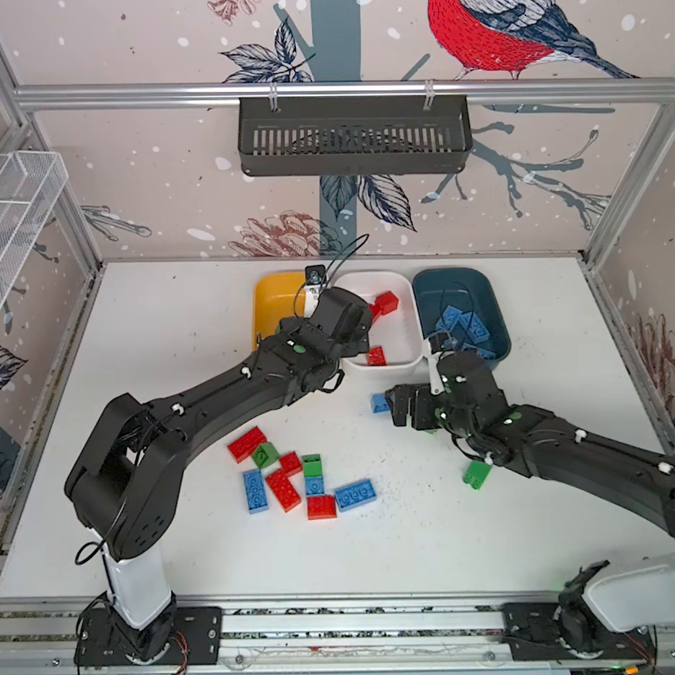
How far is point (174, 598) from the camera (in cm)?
65.6
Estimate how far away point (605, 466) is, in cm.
53.3
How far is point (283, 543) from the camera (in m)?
0.85
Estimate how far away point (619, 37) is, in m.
0.90
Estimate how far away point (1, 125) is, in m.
0.95
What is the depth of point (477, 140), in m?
1.06
